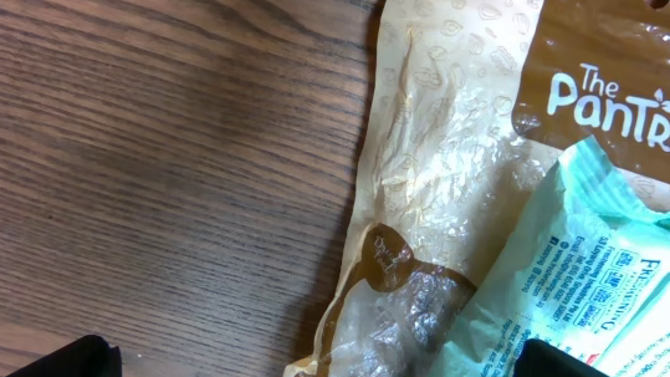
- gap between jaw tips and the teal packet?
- 7.0 cm from the fingertips.
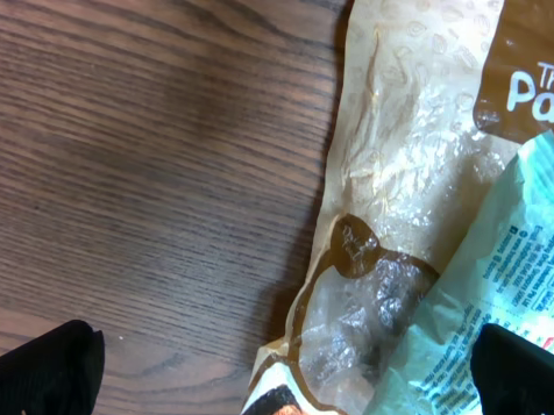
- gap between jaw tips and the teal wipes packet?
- 7.1 cm from the fingertips.
